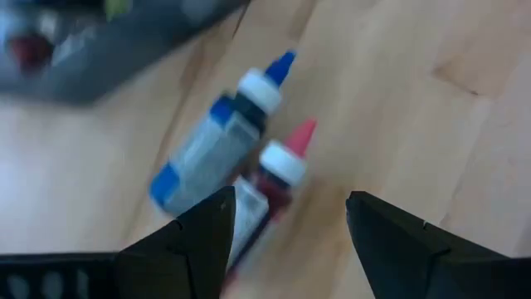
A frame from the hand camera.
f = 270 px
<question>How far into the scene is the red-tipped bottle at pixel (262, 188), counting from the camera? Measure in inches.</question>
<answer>about 5.8 inches</answer>
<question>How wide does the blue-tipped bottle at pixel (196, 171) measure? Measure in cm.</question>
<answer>about 3.3 centimeters</answer>
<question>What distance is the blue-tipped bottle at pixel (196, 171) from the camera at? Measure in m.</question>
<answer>about 0.150 meters</answer>
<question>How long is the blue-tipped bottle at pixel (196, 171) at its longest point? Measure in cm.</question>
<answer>about 11.9 centimeters</answer>
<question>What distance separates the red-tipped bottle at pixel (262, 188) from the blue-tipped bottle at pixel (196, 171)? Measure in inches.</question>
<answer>about 1.5 inches</answer>
